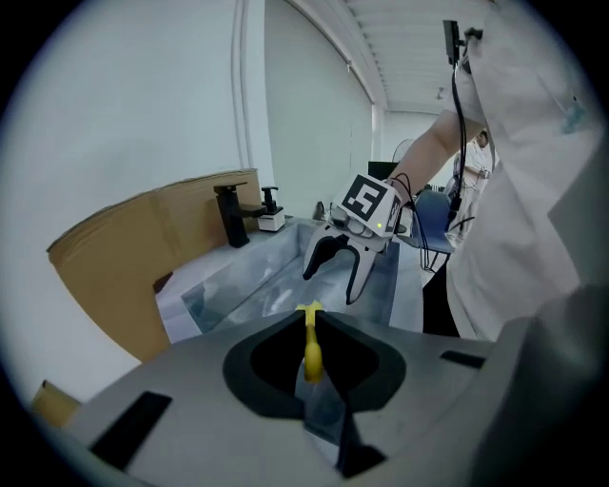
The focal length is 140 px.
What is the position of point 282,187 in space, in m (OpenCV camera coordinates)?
(-0.172, -0.372, 0.943)

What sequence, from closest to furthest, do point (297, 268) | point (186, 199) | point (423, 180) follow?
point (423, 180) < point (186, 199) < point (297, 268)

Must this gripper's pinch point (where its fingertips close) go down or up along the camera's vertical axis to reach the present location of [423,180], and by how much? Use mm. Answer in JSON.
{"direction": "up", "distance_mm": 171}

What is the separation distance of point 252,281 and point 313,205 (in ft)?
3.54

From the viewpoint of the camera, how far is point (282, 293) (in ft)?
1.30

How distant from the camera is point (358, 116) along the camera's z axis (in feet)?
6.10

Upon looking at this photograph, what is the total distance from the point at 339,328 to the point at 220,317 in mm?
370

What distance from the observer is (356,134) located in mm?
1912

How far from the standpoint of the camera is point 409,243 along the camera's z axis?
0.34 meters

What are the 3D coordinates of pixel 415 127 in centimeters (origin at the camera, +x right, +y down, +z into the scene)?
(292.4, -309.0, 270.5)

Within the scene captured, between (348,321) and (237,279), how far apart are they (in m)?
0.33

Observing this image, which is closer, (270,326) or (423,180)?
(270,326)

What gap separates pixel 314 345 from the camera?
3.49 inches

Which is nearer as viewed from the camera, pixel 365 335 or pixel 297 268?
pixel 365 335

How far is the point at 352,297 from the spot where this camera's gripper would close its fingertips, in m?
0.12

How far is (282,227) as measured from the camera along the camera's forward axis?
48.2cm

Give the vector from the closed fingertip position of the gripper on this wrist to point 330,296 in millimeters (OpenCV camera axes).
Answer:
(56, 94, 261)

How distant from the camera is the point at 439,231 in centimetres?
112.6

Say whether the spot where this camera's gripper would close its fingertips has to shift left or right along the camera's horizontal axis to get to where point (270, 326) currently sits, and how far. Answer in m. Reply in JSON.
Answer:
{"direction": "left", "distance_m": 0.029}

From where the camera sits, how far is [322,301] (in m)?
0.36

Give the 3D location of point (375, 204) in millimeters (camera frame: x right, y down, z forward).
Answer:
(90, -49, 176)

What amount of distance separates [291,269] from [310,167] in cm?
100.3

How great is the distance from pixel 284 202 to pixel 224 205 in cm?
70.2

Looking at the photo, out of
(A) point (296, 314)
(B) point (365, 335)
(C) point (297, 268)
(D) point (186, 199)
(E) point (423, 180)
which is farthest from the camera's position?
(C) point (297, 268)

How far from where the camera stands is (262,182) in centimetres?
49.9

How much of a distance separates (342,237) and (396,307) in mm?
142

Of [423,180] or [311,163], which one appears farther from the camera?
[311,163]
